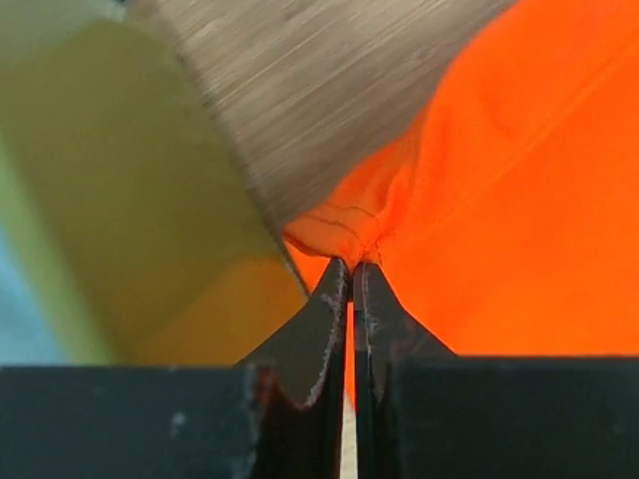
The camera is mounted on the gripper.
Input: What depth does the camera see the point at column 538, row 233 at?
[a] 240mm [b] 338mm [c] 672mm [d] 477mm
Output: a
Input: Out of the point at column 224, row 227 and the point at column 88, row 119, which one is the farther away?
[a] the point at column 88, row 119 [b] the point at column 224, row 227
Output: b
Input: Can you tell me whether the point at column 119, row 62 or the point at column 94, row 217 is closer to the camera?
[a] the point at column 94, row 217 [b] the point at column 119, row 62
Output: a
Input: How far back from the lens is the point at column 570, row 254?
[a] 238mm [b] 449mm
Output: a
Input: How far from the point at column 88, row 119 is the point at column 570, row 254?
[a] 97mm [b] 191mm
Output: b
Input: Distance of the point at column 521, row 62 from the lens?
[a] 989mm [b] 224mm [c] 2076mm [d] 471mm
Output: b
